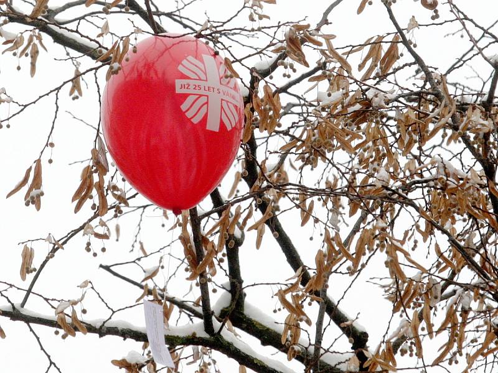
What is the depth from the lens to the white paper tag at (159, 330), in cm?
605.9
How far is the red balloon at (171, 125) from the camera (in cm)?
584.4
